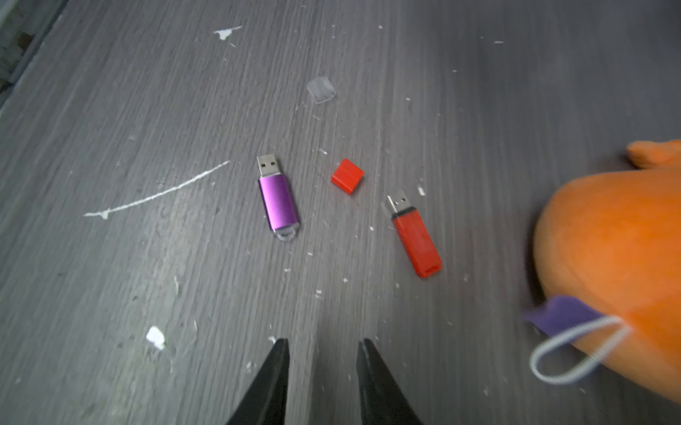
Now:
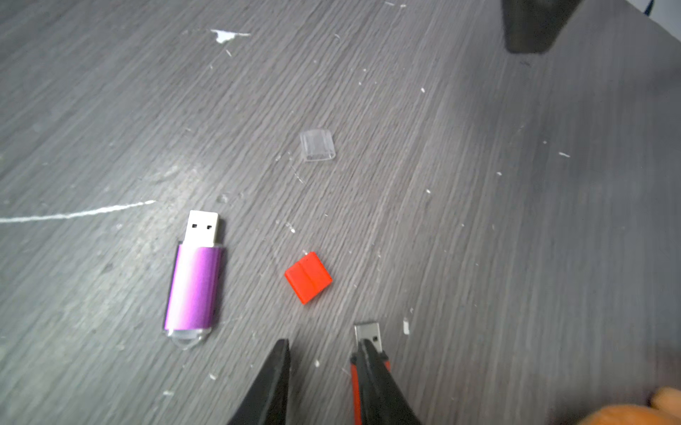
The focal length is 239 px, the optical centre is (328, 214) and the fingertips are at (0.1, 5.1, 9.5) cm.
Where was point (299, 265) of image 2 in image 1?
[339, 169]
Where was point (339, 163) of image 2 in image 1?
[340, 98]
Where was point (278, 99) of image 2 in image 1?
[281, 67]
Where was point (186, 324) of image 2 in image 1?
[284, 222]
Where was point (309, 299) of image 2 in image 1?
[353, 189]
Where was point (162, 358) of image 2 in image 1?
[275, 252]
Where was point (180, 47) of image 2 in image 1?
[198, 52]
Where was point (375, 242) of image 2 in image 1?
[383, 143]
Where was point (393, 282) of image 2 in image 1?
[403, 165]
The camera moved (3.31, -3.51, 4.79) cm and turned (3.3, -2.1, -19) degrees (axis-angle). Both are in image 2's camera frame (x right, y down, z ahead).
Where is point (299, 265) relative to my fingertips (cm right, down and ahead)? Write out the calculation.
In image 1: (339, 169)
Lens distortion: small, but non-square pixels can throw off triangulation
Estimated depth ~ 10.8 cm
Right of the camera ~ -1.3 cm
Down from the camera ~ 2.1 cm
Offset = (right, down, depth) - fingertips = (-1.3, 2.1, 10.8) - (0.1, 5.1, 9.5) = (-1.4, -3.0, 1.3) cm
Would closing now pinch that exact spot? no
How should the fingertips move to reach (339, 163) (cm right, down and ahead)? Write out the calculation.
In image 1: (340, 98)
Lens distortion: small
Corrected for the turn = (340, 98) rotated by (-3.3, 2.1, 19) degrees = (382, 125)
Parallax in x = 382 - 339 = 43 px
Pixels from centre = 382 - 328 = 54 px
Depth = (focal length * move right - pixels from centre * move ahead) / parallax = (239 * 3.31 - 54 * 4.79) / 43 = (791.09 - 258.66) / 43 = 532.43 / 43 = 12.4 cm
Right of the camera = (x - centre x) * depth / focal length = (339 - 328) * 12.4 / 239 = 0.6 cm
Down from the camera = (y - centre y) * depth / focal length = (163 - 214) * 12.4 / 239 = -2.6 cm
Offset = (right, down, depth) - fingertips = (0.6, -2.6, 12.4) - (0.1, 5.1, 9.5) = (0.5, -7.7, 2.9) cm
Would closing now pinch that exact spot? no
